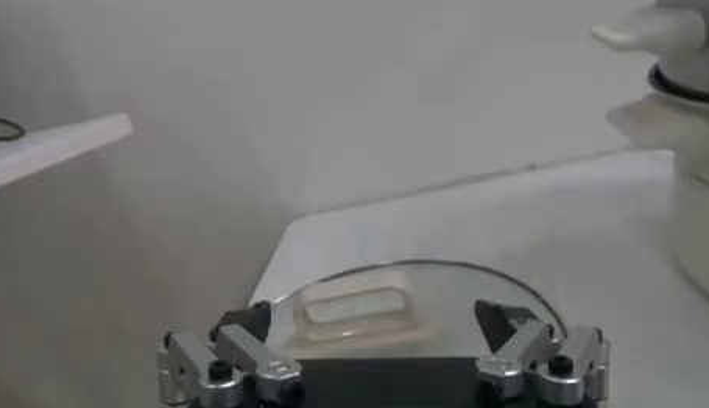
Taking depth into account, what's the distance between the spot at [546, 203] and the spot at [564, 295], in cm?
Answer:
Best guess: 17.6 cm.
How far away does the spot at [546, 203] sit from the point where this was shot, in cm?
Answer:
I'd estimate 56.2 cm.
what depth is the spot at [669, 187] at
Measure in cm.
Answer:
About 52.5 cm from the camera.
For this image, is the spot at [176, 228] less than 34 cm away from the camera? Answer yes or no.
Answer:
No.
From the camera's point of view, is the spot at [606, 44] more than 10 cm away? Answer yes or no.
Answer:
Yes.
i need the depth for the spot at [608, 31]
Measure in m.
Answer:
Around 0.322 m.
